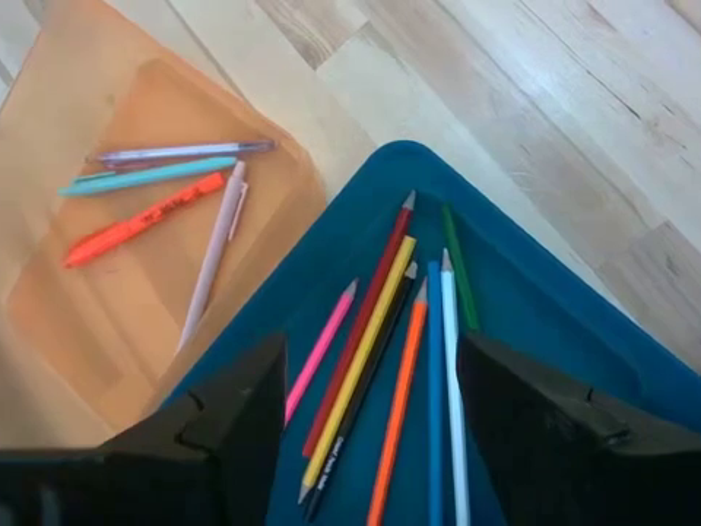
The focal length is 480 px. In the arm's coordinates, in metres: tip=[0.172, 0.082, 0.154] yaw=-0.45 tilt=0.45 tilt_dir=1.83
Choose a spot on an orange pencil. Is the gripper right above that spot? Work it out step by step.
Orange pencil: pixel (418, 314)
Spot straight below the gripper: (433, 293)
Offset right in the image ≈ -0.009 m
Offset up in the image ≈ -0.012 m
Image right, in the arm's axes = (cos(yaw), sin(yaw)) = (cos(-0.45), sin(-0.45)) = (0.900, -0.435)
Image up, in the arm's axes = (-sin(yaw), cos(yaw)) = (0.435, 0.900)
Move = offset right · image right + offset up · image up = -0.009 · (0.900, -0.435) + (-0.012) · (0.435, 0.900) = (-0.013, -0.007) m
New position = tip + move = (0.172, 0.082) + (-0.013, -0.007) = (0.159, 0.075) m
Distance to move = √((-0.013)² + (-0.007)²) = 0.015 m
Lined up (within 0.02 m)? 0.015 < 0.02, so yes
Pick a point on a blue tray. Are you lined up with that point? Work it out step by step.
Blue tray: pixel (545, 313)
Spot straight below the gripper: (433, 293)
Offset right in the image ≈ 0.059 m
Offset up in the image ≈ -0.009 m
Image right, in the arm's axes = (cos(yaw), sin(yaw)) = (cos(-0.45), sin(-0.45)) = (0.900, -0.435)
Image up, in the arm's axes = (-sin(yaw), cos(yaw)) = (0.435, 0.900)
Move = offset right · image right + offset up · image up = 0.059 · (0.900, -0.435) + (-0.009) · (0.435, 0.900) = (0.049, -0.034) m
New position = tip + move = (0.172, 0.082) + (0.049, -0.034) = (0.221, 0.048) m
Distance to move = √(0.049² + (-0.034)²) = 0.060 m
Lined up (within 0.02 m)? 0.060 ≥ 0.02, so no
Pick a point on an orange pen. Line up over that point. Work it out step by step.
Orange pen: pixel (100, 241)
Spot straight below the gripper: (433, 293)
Offset right in the image ≈ -0.229 m
Offset up in the image ≈ 0.030 m
Image right, in the arm's axes = (cos(yaw), sin(yaw)) = (cos(-0.45), sin(-0.45)) = (0.900, -0.435)
Image up, in the arm's axes = (-sin(yaw), cos(yaw)) = (0.435, 0.900)
Move = offset right · image right + offset up · image up = -0.229 · (0.900, -0.435) + 0.030 · (0.435, 0.900) = (-0.193, 0.127) m
New position = tip + move = (0.172, 0.082) + (-0.193, 0.127) = (-0.021, 0.209) m
Distance to move = √((-0.193)² + 0.127²) = 0.231 m
Lined up already (within 0.02 m)? 0.231 ≥ 0.02, so no
